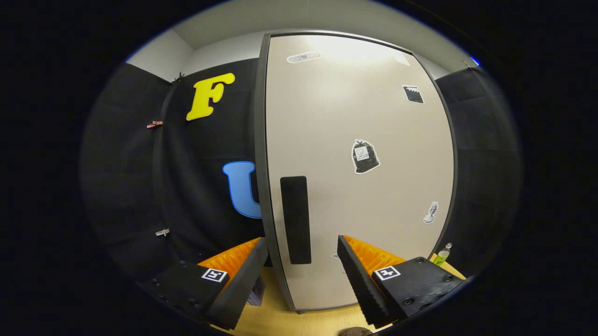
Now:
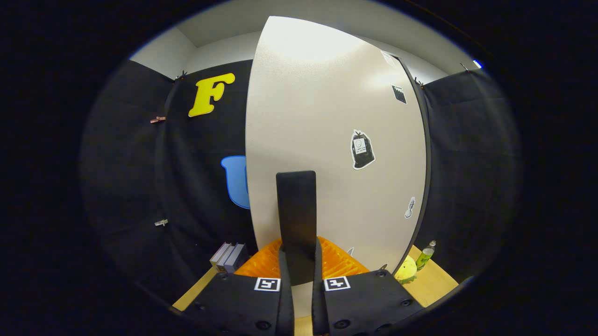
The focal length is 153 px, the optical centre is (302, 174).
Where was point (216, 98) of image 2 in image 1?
[215, 99]
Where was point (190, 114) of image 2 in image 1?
[188, 117]
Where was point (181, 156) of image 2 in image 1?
[180, 162]
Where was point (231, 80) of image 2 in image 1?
[231, 80]
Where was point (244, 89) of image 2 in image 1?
[245, 89]
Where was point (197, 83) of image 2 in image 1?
[195, 84]
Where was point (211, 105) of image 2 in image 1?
[210, 107]
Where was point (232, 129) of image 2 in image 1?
[234, 133]
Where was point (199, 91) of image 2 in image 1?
[197, 93]
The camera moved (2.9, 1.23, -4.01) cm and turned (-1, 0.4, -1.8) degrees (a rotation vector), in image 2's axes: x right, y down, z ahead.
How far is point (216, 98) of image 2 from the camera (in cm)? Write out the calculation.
In image 1: (215, 99)
Lens distortion: too large to triangulate
Estimated depth ≈ 61.5 cm
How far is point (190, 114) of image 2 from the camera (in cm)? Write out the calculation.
In image 1: (188, 117)
Lens distortion: too large to triangulate
Estimated depth ≈ 61.2 cm
